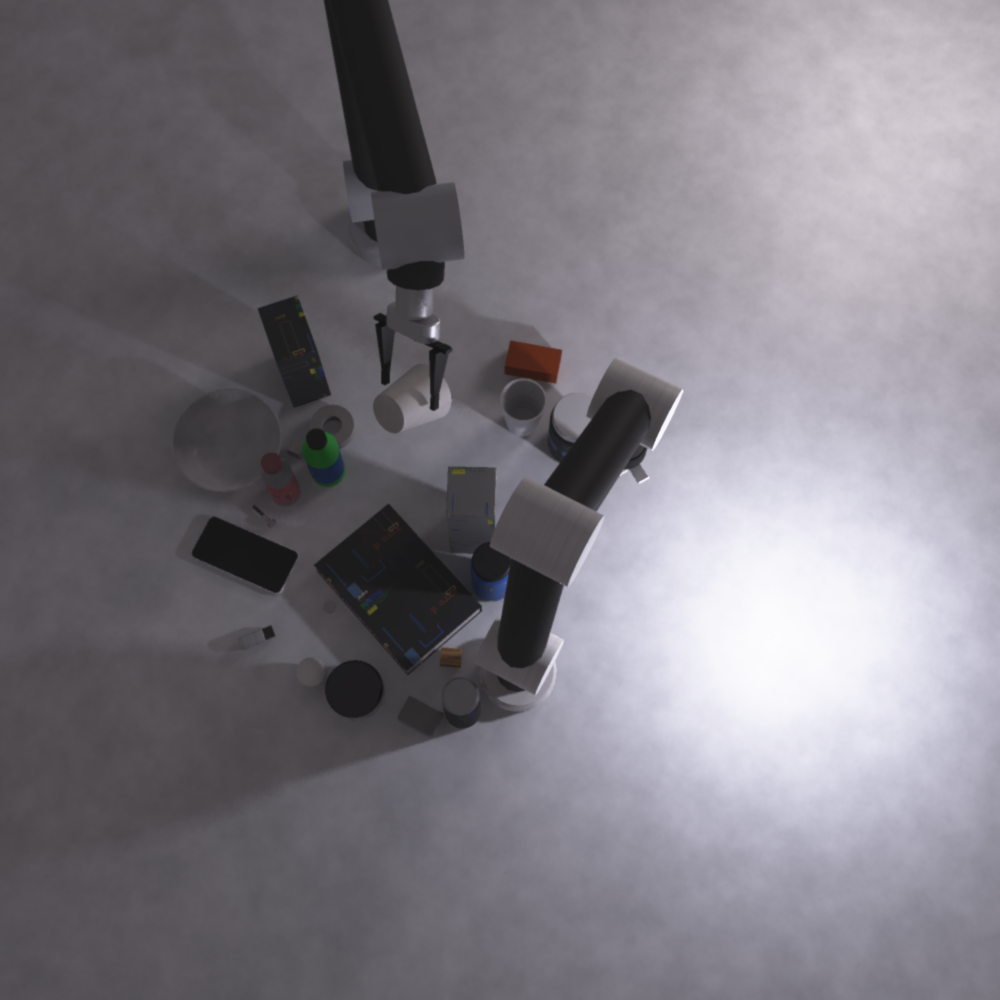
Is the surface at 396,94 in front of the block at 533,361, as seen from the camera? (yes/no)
yes
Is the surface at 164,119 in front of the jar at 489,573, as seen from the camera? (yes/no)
no
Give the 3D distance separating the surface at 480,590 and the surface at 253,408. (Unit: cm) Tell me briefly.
Roughly 47cm in a straight line.
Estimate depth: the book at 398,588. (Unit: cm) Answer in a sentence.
It's 191cm away.
